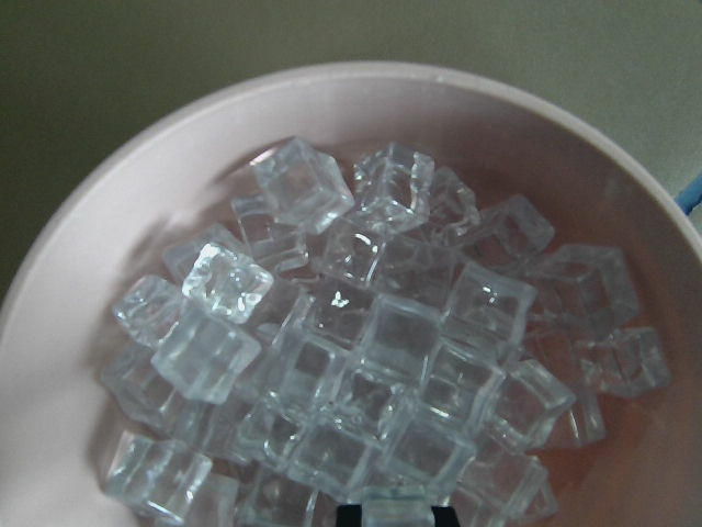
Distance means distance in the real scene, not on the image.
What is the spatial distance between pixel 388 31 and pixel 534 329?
0.135 meters

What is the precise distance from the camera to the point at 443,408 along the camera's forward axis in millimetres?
169

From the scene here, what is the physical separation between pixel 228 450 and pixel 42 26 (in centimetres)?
18.8

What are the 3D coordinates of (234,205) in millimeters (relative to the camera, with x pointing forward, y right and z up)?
(174, -40, 19)

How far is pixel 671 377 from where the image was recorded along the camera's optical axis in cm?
15.3

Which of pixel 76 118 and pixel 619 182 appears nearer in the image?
pixel 619 182

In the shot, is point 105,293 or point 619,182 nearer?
point 619,182

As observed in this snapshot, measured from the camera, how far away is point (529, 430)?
172 millimetres

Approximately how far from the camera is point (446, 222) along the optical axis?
0.563ft

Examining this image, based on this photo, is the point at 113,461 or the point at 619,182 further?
the point at 113,461

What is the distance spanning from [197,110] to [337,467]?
121 mm

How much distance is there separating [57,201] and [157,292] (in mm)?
88

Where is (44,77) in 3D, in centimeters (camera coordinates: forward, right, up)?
(21.3, -13.0, 7.8)

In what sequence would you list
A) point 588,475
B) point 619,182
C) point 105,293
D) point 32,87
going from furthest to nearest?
point 32,87, point 588,475, point 105,293, point 619,182

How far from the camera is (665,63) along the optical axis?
0.707 ft

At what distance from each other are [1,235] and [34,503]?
12.7cm

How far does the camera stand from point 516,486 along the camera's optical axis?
175mm

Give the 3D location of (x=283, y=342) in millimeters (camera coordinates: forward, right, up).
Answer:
(167, -23, -26)

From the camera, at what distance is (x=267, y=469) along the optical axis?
17.7 centimetres

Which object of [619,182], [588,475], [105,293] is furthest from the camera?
[588,475]

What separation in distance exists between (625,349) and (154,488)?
16.2cm

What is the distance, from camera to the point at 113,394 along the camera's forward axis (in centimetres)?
17.5

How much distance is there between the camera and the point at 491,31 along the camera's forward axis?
0.213 meters
